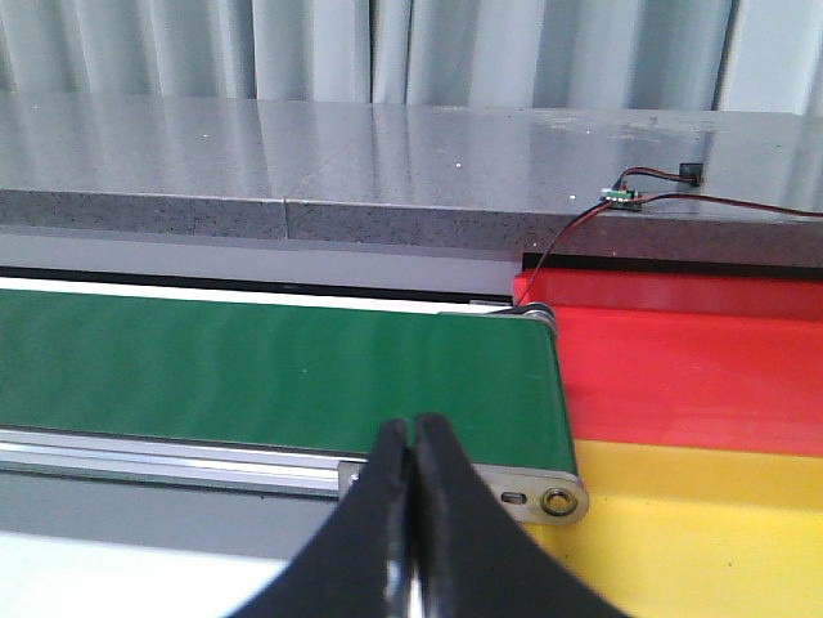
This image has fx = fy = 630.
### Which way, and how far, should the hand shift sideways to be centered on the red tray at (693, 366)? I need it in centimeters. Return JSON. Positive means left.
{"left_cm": -21.7}

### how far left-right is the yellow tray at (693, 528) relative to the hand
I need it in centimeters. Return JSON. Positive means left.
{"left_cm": -15.1}

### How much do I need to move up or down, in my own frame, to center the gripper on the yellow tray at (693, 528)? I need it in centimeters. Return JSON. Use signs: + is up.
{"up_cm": -17.0}

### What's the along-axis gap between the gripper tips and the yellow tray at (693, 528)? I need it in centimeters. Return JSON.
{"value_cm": 18.3}

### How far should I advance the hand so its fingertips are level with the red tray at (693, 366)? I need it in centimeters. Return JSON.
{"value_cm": 34.9}

